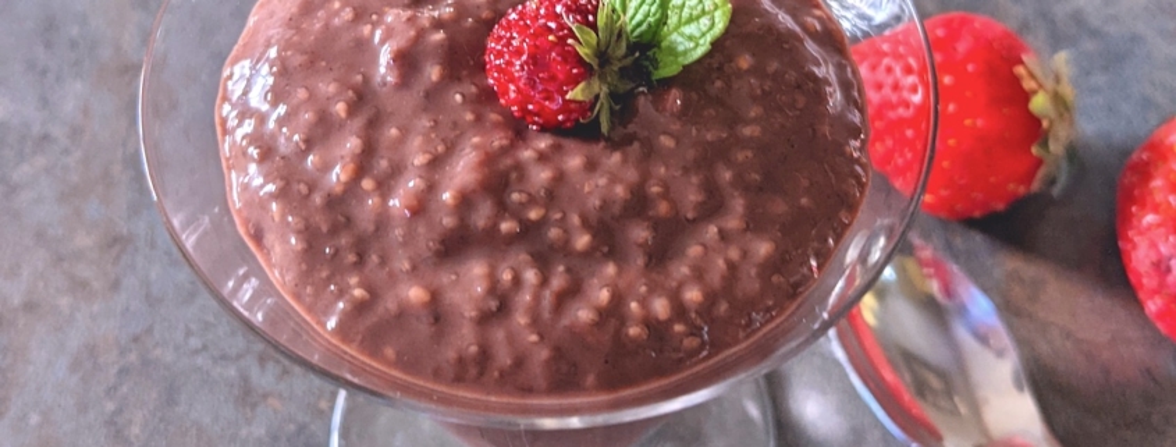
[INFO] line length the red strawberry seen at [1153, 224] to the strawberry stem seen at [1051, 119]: 2.4 cm.
